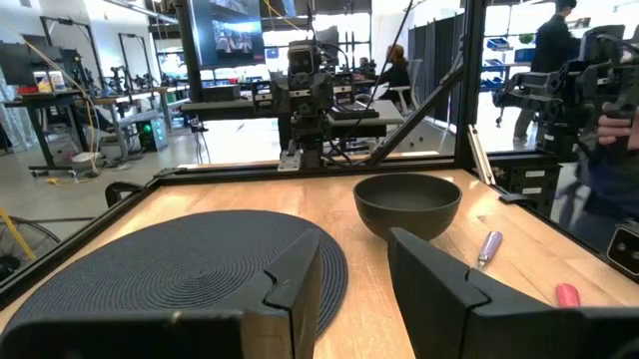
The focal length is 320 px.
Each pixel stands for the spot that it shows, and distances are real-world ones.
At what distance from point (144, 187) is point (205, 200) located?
0.15 m

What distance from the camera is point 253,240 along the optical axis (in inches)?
18.72

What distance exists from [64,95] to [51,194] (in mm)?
1170

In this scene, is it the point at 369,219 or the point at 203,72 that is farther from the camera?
the point at 203,72

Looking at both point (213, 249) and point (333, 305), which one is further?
point (213, 249)

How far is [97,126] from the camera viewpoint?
13.682 ft

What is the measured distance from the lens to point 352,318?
0.32 metres

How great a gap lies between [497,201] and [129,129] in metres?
5.04

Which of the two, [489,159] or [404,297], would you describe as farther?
[489,159]

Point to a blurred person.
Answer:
(609, 150)

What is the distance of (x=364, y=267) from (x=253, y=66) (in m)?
1.26

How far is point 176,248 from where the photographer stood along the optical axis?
465 mm

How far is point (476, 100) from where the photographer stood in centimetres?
70.5

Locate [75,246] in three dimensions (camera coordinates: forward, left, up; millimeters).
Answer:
(480, 370, -96)

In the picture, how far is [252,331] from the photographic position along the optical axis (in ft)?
0.12

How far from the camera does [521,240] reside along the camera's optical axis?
17.40 inches

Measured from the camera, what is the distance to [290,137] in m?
0.81

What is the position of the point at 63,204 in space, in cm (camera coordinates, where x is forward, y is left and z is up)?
(294.3, 238.0, -20.1)
